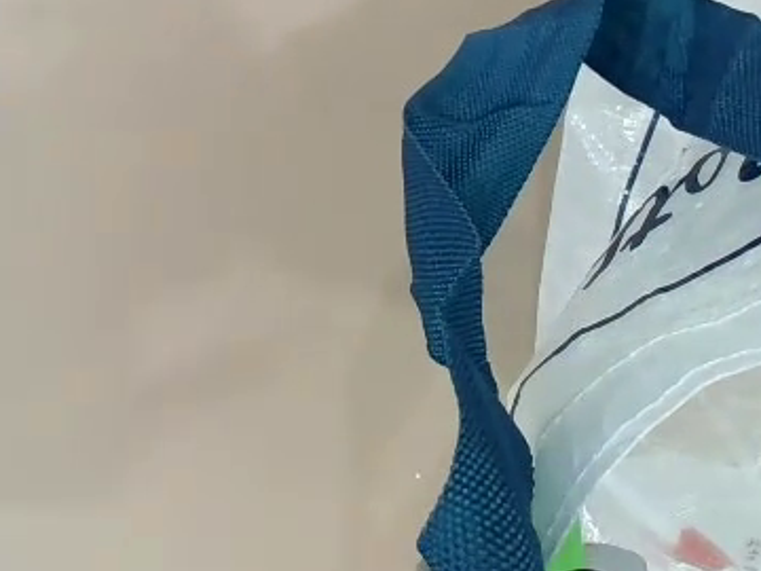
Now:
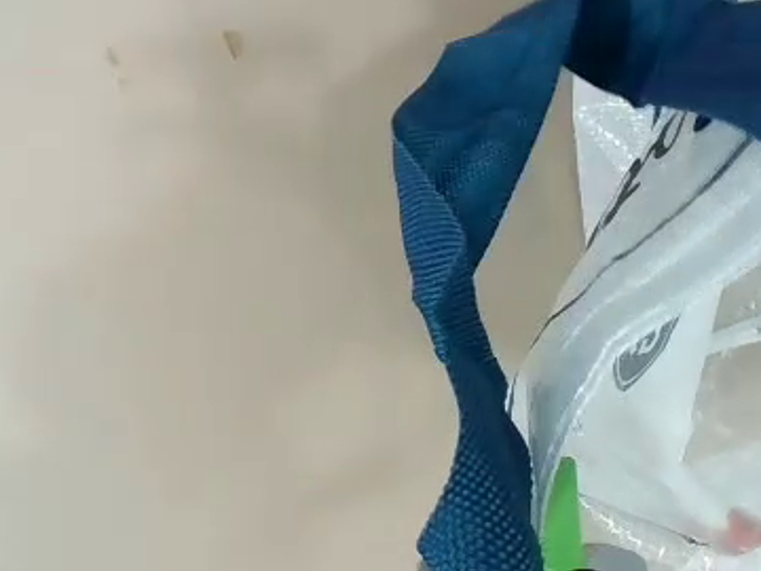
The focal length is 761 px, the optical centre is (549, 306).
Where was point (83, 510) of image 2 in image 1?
out of view
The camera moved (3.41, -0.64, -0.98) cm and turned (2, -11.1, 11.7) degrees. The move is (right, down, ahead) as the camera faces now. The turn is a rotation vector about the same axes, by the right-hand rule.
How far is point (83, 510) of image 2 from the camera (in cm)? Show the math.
In image 1: out of view, so can't triangulate
Depth by eye ~ 34.1 cm
